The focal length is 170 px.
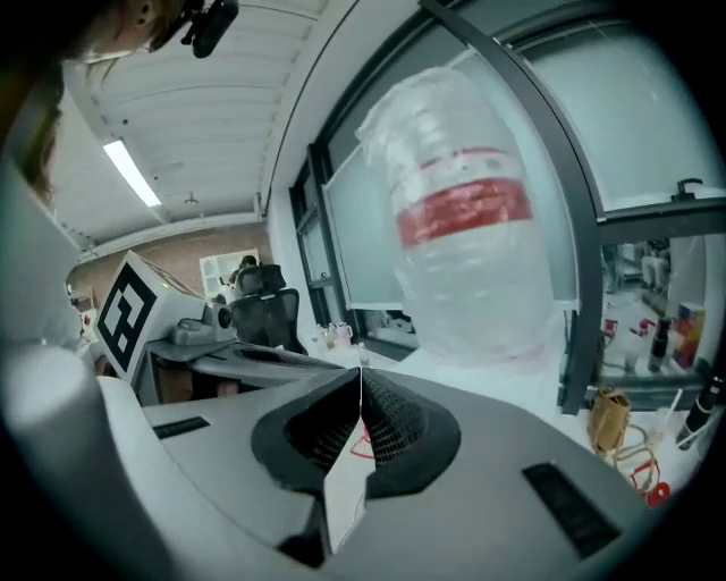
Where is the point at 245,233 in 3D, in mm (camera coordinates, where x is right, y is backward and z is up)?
(-2246, -2789, 995)

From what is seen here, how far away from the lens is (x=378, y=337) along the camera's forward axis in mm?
1596

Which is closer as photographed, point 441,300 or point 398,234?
point 441,300

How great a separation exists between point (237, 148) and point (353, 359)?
2676 mm

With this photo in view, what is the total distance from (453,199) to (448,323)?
17.9 centimetres

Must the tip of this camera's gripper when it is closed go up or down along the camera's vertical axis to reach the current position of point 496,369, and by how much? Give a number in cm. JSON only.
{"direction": "down", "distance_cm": 7.7}

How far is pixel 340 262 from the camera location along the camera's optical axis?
1.66 meters

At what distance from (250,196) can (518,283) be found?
363.4 centimetres

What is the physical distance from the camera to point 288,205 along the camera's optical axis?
231.5cm

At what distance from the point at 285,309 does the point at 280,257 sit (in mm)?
1494

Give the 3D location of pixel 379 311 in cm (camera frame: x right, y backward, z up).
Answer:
(13.2, -148.9, -22.6)

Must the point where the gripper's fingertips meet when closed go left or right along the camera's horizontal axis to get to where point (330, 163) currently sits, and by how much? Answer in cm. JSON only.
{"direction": "left", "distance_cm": 35.0}

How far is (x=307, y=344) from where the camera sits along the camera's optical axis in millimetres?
2148

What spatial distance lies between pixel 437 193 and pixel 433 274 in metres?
0.11

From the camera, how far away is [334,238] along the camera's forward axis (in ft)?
5.39

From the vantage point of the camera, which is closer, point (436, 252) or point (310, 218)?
point (436, 252)

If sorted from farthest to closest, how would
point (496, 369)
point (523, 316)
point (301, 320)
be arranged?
1. point (301, 320)
2. point (496, 369)
3. point (523, 316)

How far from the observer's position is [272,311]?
1083 millimetres

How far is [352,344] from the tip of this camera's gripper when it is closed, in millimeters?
1636

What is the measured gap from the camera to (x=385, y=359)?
1.27 meters

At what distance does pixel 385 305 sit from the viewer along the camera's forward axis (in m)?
1.28

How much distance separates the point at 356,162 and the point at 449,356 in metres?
1.40

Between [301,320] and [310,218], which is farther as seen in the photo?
[301,320]

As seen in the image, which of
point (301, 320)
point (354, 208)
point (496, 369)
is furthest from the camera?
point (301, 320)

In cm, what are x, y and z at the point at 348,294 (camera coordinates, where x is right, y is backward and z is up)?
(-15.4, -168.7, -8.6)

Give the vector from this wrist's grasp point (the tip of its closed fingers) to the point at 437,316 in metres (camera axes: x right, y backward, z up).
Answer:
(0.121, -0.147, 0.006)

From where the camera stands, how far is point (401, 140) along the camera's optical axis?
0.21m
